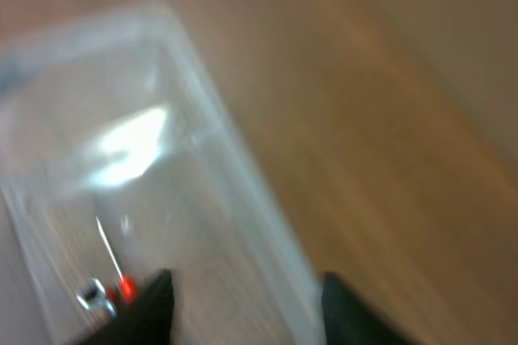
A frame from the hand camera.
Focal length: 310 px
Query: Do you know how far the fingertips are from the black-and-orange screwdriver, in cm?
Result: 18.9 cm
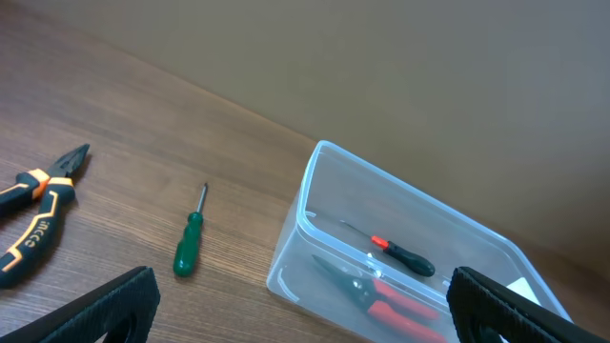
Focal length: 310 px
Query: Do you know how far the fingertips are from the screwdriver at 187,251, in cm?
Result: 20.8 cm
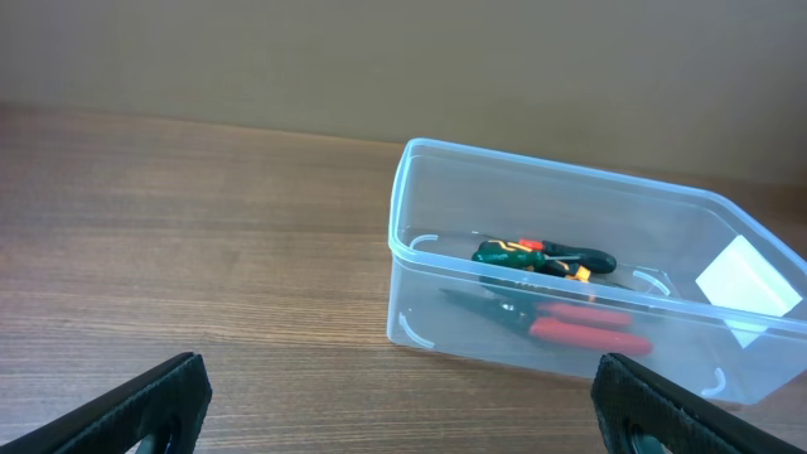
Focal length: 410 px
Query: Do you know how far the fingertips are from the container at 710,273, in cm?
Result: 41.0 cm
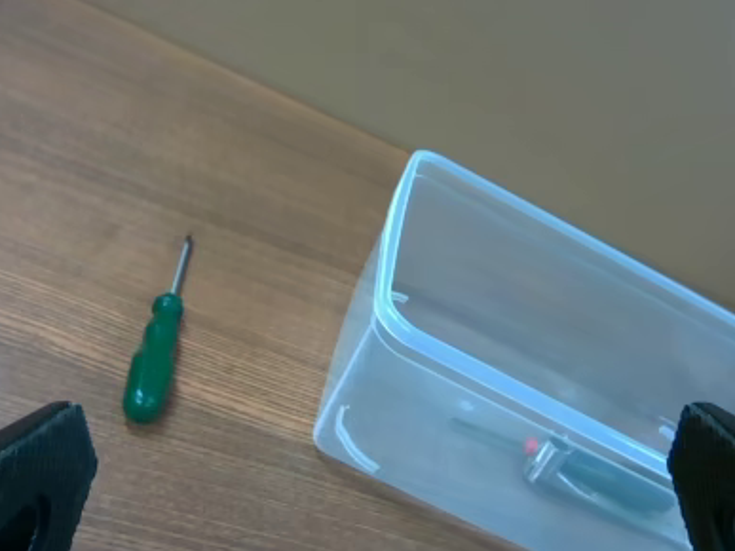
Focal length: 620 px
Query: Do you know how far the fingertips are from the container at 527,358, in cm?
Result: 36.3 cm
